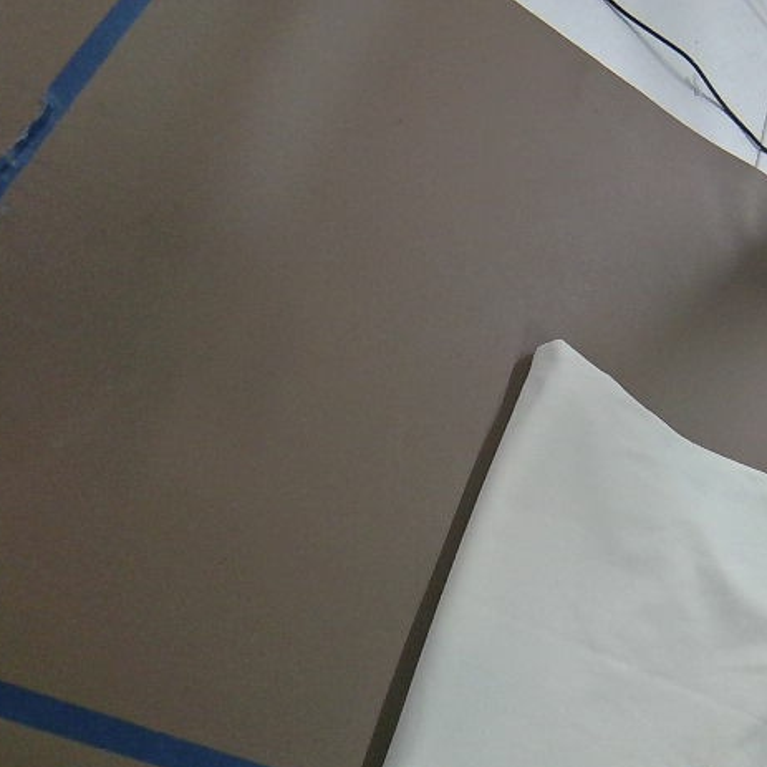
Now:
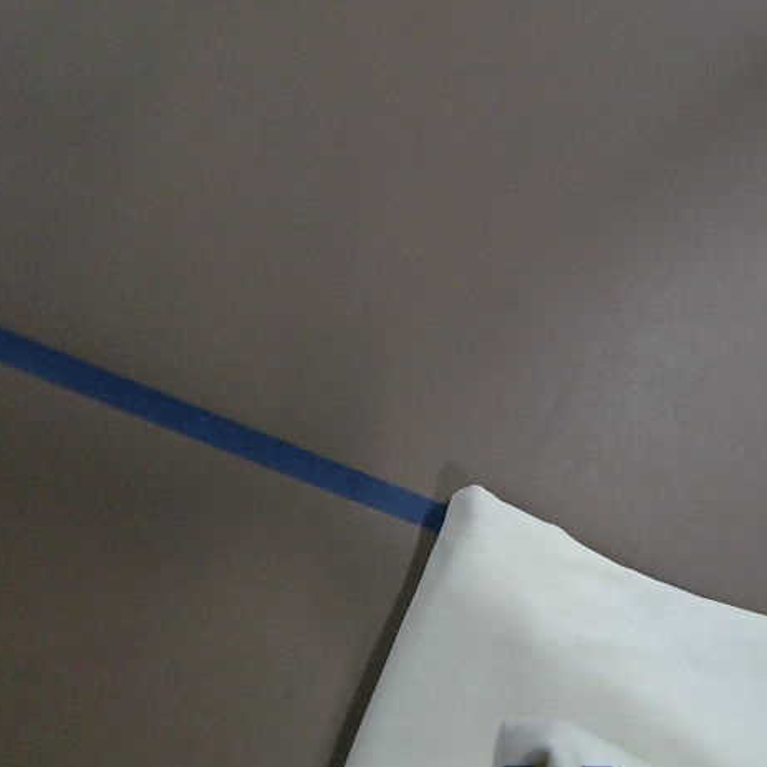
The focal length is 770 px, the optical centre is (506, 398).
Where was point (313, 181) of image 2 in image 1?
[304, 468]
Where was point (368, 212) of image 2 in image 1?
[351, 501]
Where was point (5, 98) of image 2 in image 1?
[12, 374]
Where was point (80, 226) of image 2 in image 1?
[71, 516]
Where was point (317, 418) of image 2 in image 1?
[276, 721]
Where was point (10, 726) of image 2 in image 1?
out of view
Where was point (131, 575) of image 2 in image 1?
out of view
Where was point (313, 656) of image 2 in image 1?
out of view
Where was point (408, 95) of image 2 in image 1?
[403, 377]
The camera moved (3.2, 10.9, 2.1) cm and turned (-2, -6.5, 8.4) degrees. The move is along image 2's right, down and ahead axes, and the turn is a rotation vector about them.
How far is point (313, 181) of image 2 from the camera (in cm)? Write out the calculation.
In image 1: (304, 468)
Lens distortion: small
Without the rotation = (304, 468) rotated by (2, 6.5, -8.4) degrees = (405, 462)
Shift in y = 462 − 181 = 281 px
Pixels from centre = 462 − 398 = 64 px
Depth = (focal length × move down − pixels from centre × move ahead) / shift = (770 × 10.9 − 64 × 2.1) / 281 = (8393 − 134.4) / 281 = 8258.6 / 281 = 29.4 cm
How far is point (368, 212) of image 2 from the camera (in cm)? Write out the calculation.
In image 1: (351, 501)
Lens distortion: small
Without the rotation = (351, 501) rotated by (2, 6.5, -8.4) degrees = (455, 487)
Shift in y = 487 − 212 = 275 px
Pixels from centre = 487 − 398 = 89 px
Depth = (focal length × move down − pixels from centre × move ahead) / shift = (770 × 10.9 − 89 × 2.1) / 275 = (8393 − 186.9) / 275 = 8206.1 / 275 = 29.8 cm
